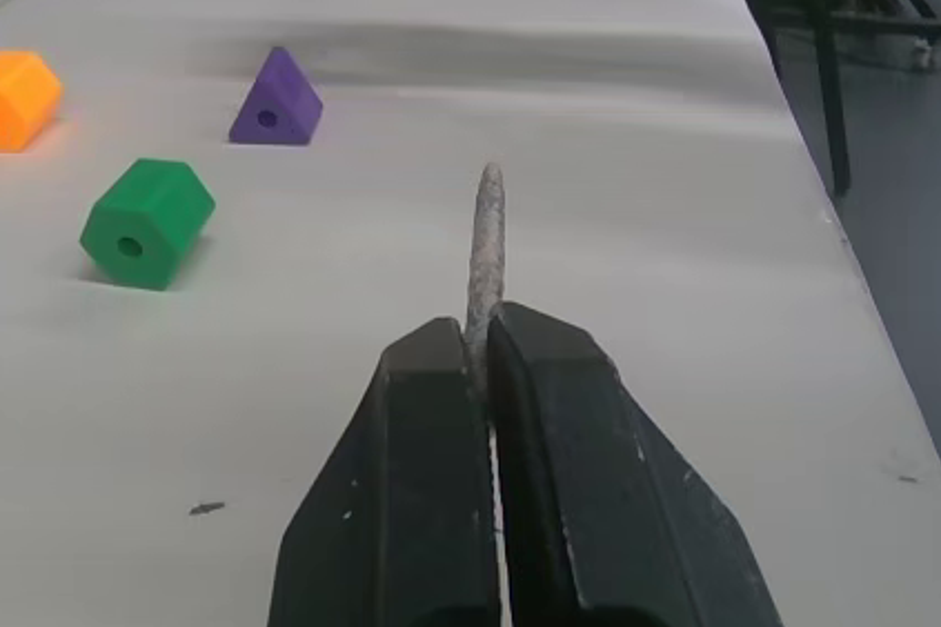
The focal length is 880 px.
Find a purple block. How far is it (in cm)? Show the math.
Location: (281, 110)
Edges: (250, 91), (316, 123)
Size in the image = sqrt((316 - 250)^2 + (123 - 91)^2) = 73 px
Physical size: about 2.9 cm
Distance = focal length * physical size / size in the image = 880 * 2.9 / 73 = 35.0 cm
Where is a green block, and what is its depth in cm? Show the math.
Location: (143, 225)
Edges: (111, 277), (183, 162)
Size in the image = sqrt((183 - 111)^2 + (277 - 162)^2) = 136 px
Physical size: about 4.0 cm
Distance = focal length * physical size / size in the image = 880 * 4.0 / 136 = 25.9 cm
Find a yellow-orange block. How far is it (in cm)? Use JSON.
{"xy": [5, 103], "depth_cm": 31.9}
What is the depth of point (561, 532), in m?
0.063
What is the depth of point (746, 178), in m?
0.309
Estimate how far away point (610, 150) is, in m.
0.327
